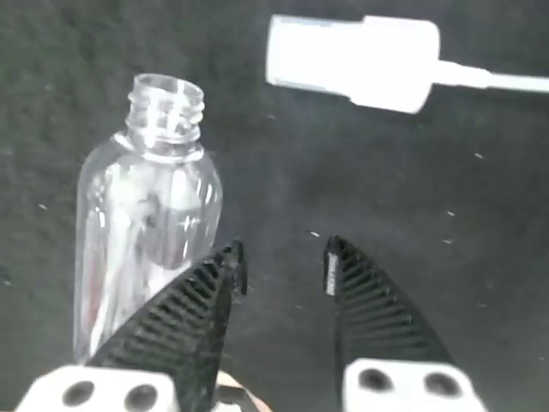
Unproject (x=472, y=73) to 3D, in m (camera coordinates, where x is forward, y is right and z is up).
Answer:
(0.115, 0.060, 0.038)

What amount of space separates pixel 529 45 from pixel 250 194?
96 mm

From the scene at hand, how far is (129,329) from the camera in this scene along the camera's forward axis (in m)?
0.092

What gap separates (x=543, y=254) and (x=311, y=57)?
0.360 feet

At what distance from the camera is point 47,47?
0.120 meters

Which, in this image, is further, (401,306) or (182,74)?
(182,74)

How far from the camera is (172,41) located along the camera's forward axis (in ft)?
0.383

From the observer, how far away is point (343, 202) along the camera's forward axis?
0.448ft

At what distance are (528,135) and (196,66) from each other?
0.106 metres

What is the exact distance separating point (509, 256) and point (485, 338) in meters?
0.040

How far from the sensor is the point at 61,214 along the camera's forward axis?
146 mm

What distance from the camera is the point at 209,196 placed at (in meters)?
0.133

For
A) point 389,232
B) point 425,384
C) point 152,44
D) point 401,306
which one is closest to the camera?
point 425,384

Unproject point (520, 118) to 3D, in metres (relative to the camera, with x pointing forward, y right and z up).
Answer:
(0.120, 0.078, 0.026)

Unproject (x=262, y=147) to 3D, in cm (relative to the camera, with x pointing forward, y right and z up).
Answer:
(13.0, -0.2, 1.8)

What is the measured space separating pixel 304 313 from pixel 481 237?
7.3cm

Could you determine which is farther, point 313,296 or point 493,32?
point 313,296

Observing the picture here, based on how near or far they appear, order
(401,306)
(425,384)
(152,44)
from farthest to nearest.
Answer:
(152,44) → (401,306) → (425,384)

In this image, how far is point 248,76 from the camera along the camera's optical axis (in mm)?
120

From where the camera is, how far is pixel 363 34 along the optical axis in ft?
0.349

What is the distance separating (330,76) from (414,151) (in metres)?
0.038

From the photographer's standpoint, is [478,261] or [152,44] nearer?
[152,44]

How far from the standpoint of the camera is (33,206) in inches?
5.71
